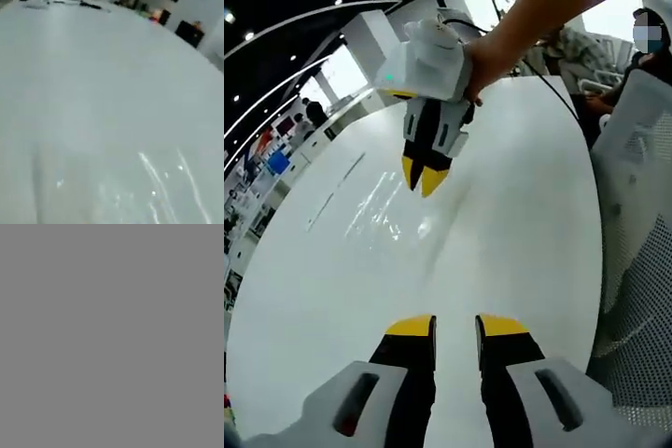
- So how far away from us is the bag located at (x=112, y=203) in this picture? Use cm.
- about 15.3 centimeters
- What's the as-the-crow-flies distance from the white desk located at (x=88, y=79) to the bag located at (x=112, y=203)? Use cm.
- about 19.3 centimeters
- i need the depth for the white desk located at (x=88, y=79)
Use cm.
- about 27.7 centimeters
- At what distance from the camera does point (x=126, y=45) appear? Use cm.
- about 43.5 centimeters
